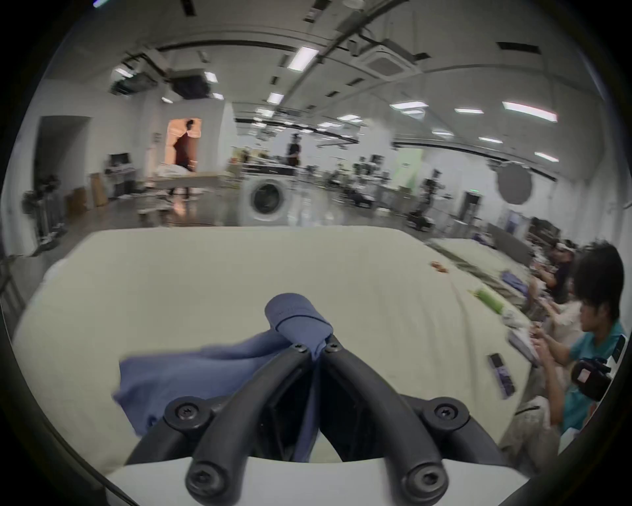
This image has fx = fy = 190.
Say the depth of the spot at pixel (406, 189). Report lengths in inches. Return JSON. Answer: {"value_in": 192.0}
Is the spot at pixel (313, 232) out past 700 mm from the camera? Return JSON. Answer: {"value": true}
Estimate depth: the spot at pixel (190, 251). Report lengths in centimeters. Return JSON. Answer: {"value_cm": 57.7}
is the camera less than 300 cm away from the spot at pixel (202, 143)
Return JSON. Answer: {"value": false}
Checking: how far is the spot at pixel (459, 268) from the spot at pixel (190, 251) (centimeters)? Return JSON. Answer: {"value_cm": 131.0}
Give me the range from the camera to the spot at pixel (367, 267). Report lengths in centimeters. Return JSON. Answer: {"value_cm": 69.7}
